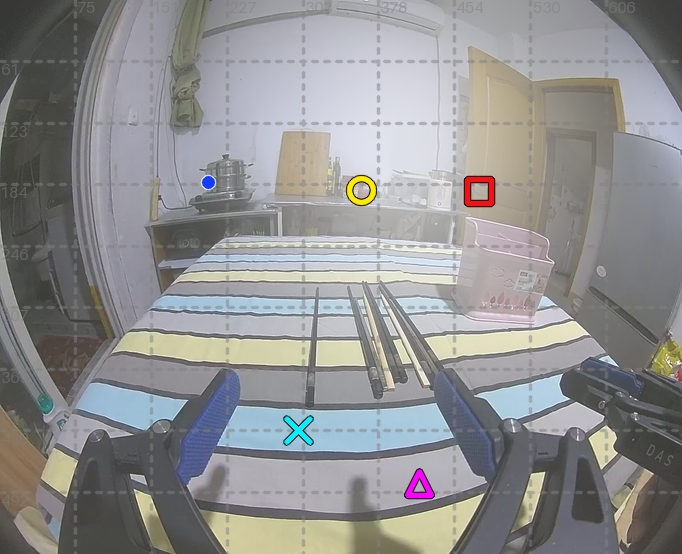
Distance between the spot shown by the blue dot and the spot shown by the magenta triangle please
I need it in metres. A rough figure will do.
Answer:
1.5 metres.
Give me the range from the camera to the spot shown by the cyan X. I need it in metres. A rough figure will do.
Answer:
0.2 metres.
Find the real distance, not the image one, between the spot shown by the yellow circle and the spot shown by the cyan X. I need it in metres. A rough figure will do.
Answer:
1.6 metres.
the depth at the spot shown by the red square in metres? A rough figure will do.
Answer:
1.4 metres.
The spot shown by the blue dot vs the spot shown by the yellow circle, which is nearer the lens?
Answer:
The spot shown by the blue dot.
